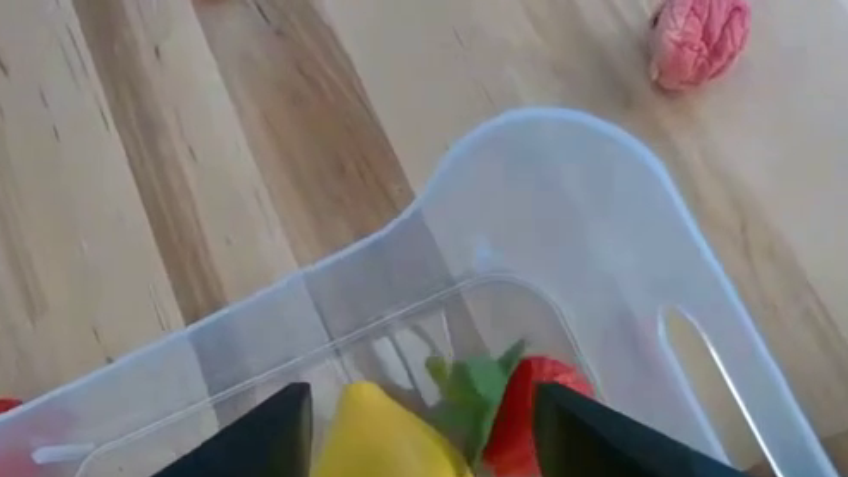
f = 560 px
Query: How far does the red strawberry at 510,457 sit from the gripper fingertips?
Result: approx 0.041 m
